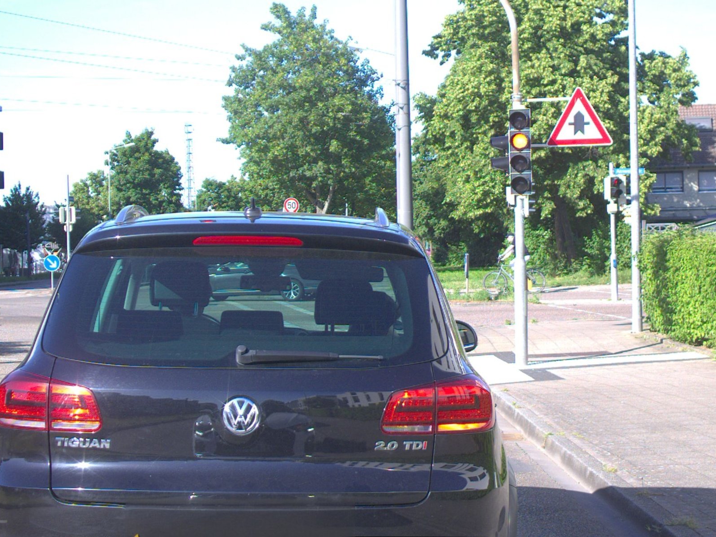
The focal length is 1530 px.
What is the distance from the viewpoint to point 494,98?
4883 centimetres

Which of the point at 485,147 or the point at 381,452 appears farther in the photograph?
the point at 485,147

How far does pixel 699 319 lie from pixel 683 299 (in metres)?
0.77

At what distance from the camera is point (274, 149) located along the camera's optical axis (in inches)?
2669

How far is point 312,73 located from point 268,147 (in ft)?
12.8

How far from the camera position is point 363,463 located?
4.70 meters

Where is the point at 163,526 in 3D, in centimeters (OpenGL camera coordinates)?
(-55, -73, -437)

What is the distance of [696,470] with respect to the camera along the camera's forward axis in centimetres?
1002

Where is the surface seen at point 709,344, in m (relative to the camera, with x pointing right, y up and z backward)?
(4.90, -1.06, -21.45)

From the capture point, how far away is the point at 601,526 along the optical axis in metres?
8.87

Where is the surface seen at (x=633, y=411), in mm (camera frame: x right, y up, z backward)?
(2432, -1258, -13552)

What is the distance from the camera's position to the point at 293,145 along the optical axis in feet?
220

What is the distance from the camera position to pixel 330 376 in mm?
4696

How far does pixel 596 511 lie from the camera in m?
9.40

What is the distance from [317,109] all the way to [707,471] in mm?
57052

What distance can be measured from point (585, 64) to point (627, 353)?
29.3 meters

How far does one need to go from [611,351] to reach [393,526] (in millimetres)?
17241

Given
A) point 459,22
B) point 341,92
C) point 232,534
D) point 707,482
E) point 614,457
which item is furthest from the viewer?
point 341,92

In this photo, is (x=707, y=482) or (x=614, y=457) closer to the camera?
(x=707, y=482)

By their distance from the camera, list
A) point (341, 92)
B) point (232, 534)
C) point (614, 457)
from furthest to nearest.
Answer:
point (341, 92) > point (614, 457) > point (232, 534)

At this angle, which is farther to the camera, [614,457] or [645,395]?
[645,395]

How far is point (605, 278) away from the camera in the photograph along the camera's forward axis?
161ft

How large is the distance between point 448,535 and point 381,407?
1.56ft
